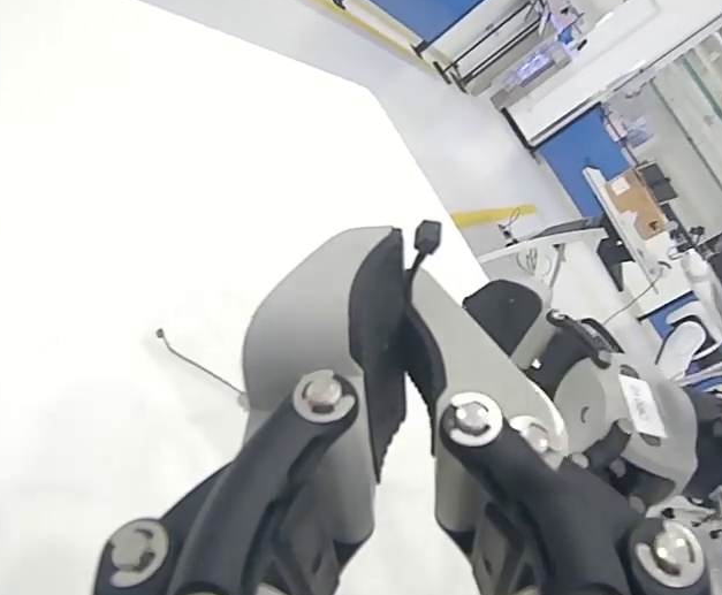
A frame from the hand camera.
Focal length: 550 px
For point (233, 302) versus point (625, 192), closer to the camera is point (233, 302).
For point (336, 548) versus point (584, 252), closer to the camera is point (336, 548).
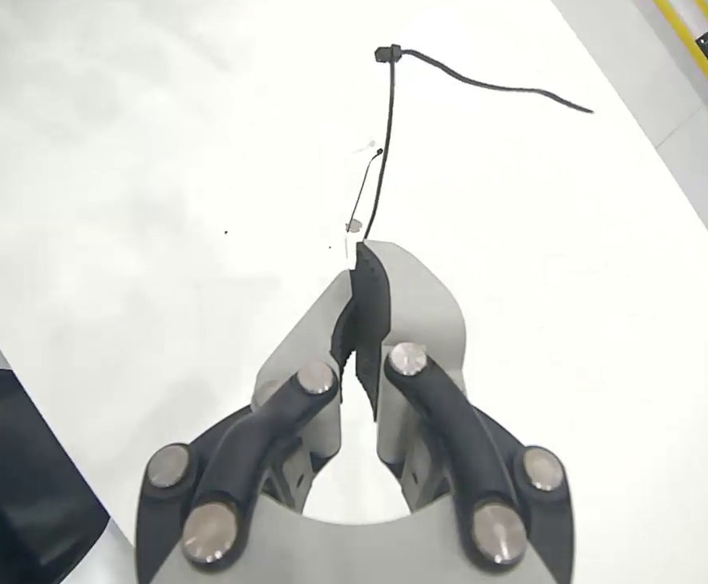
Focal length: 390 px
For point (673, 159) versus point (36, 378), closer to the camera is point (36, 378).
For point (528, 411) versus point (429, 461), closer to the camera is point (429, 461).
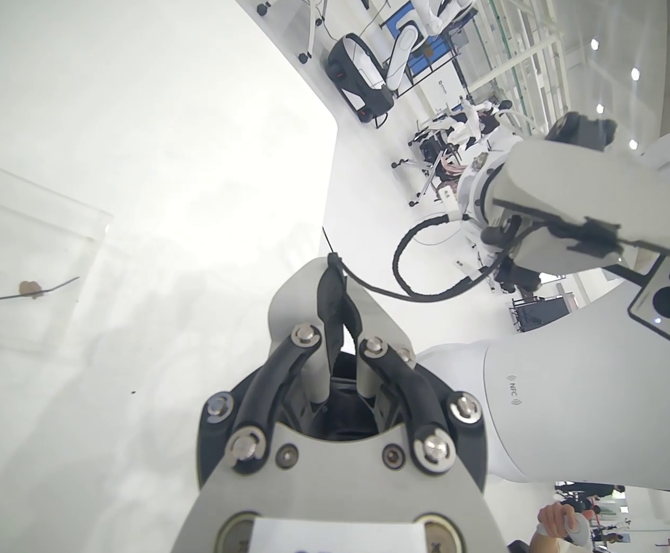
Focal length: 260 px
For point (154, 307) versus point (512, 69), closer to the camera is point (154, 307).
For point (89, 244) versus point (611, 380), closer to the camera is point (89, 244).
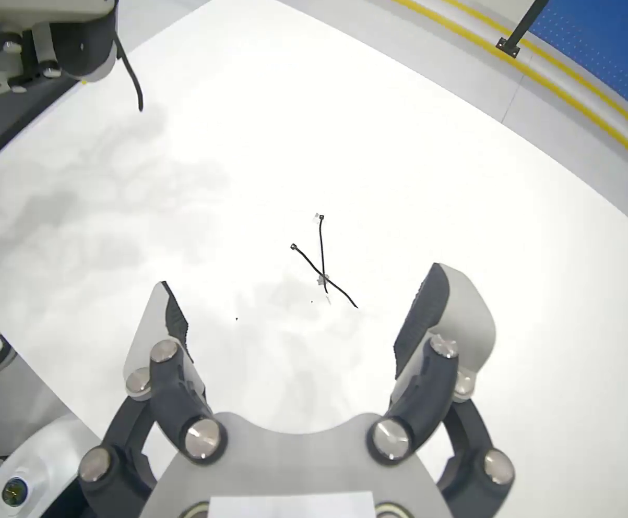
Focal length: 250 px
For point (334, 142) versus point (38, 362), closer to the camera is point (38, 362).
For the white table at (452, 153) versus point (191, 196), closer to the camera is point (191, 196).
